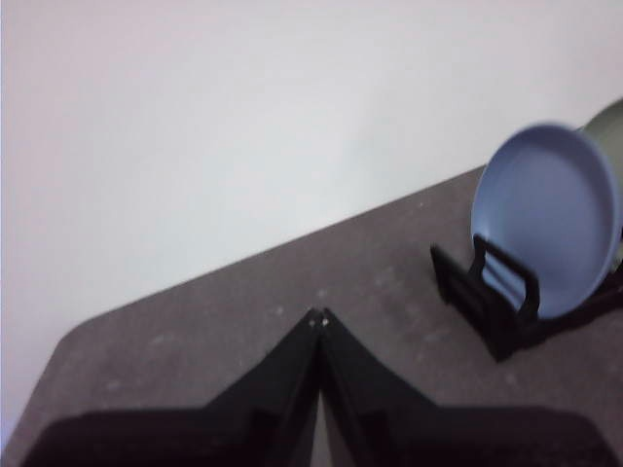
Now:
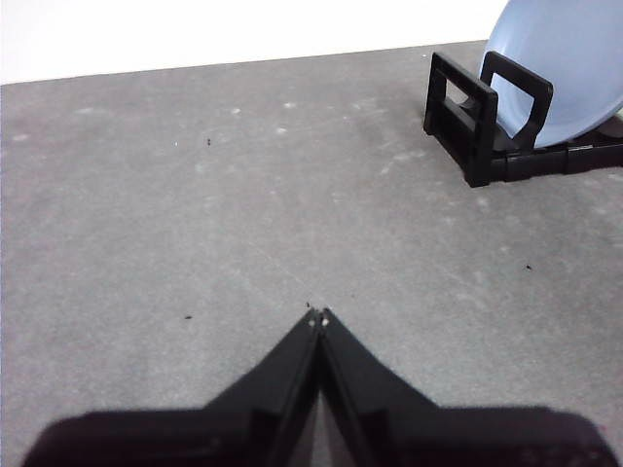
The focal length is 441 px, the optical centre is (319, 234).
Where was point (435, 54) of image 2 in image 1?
[433, 250]
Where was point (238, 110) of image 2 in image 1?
[281, 309]
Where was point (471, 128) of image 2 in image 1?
[480, 311]
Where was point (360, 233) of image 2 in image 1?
hidden
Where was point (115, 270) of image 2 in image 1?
out of view
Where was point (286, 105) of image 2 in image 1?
[319, 294]
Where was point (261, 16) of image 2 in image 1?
[278, 210]
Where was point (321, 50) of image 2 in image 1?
[333, 219]
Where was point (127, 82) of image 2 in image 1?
[183, 296]
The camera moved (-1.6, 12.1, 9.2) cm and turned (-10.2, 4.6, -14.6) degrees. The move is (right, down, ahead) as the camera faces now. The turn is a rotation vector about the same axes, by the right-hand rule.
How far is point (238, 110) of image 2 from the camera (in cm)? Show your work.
In image 1: (281, 309)
Lens distortion: small
Corrected for the turn = (281, 309) rotated by (10.2, -4.6, 14.6) degrees = (238, 215)
Shift in y = 215 - 110 = 105 px
Pixels from centre = 215 - 234 = -19 px
Depth = (focal length · move down - pixels from centre · move ahead) / shift = (441 · 12.1 - (-19) · 9.2) / 105 = (5336.1 - (-174.8)) / 105 = 5510.9 / 105 = 52.5 cm
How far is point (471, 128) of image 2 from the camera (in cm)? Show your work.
In image 1: (480, 311)
Lens distortion: small
Corrected for the turn = (480, 311) rotated by (10.2, -4.6, 14.6) degrees = (425, 263)
Shift in y = 263 - 128 = 135 px
Pixels from centre = 263 - 234 = 29 px
Depth = (focal length · move down - pixels from centre · move ahead) / shift = (441 · 12.1 - 29 · 9.2) / 135 = (5336.1 - 266.8) / 135 = 5069.3 / 135 = 37.6 cm
